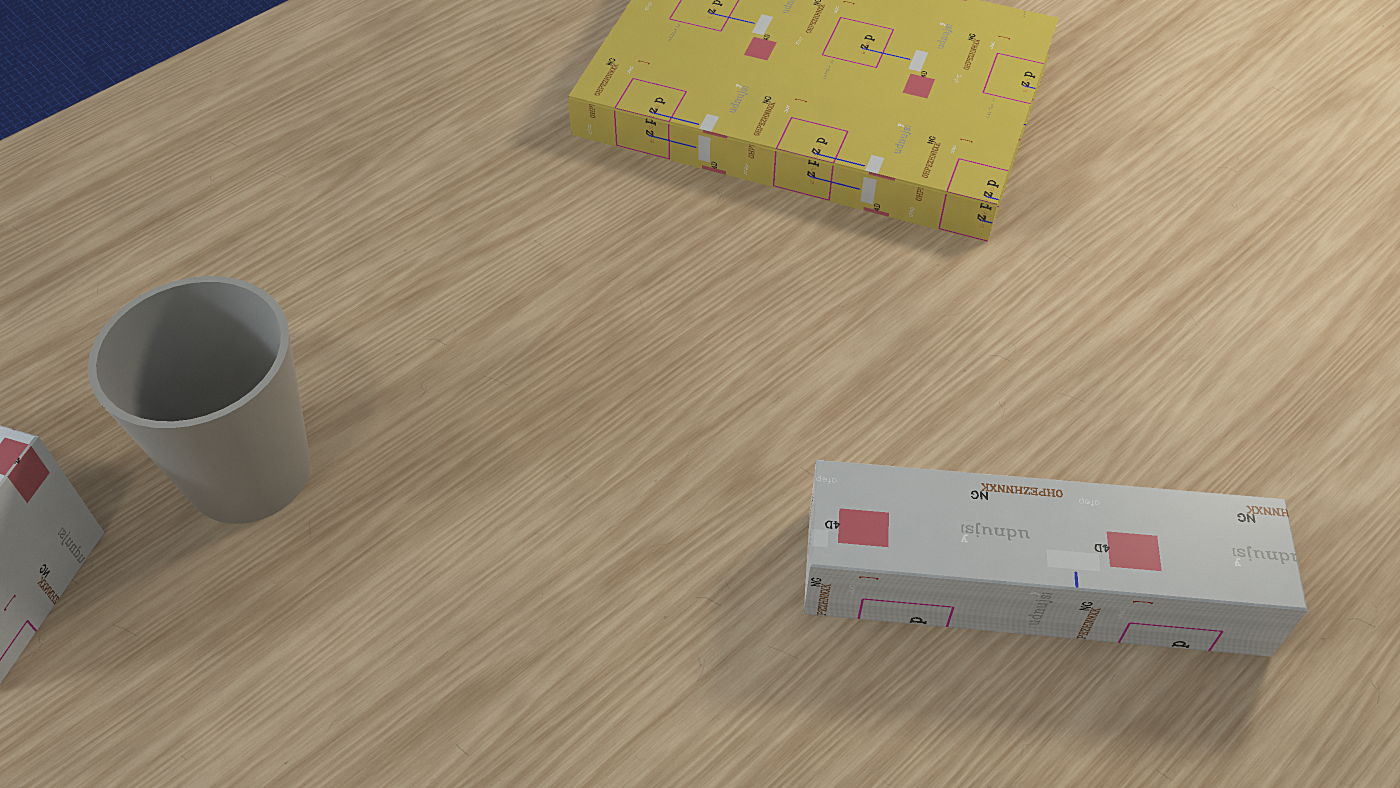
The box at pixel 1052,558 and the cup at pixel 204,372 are 0.343 m apart.
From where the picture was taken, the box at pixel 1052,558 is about 0.487 m away.
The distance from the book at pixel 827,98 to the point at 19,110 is 1.621 m.
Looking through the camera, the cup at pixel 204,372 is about 0.539 m away.
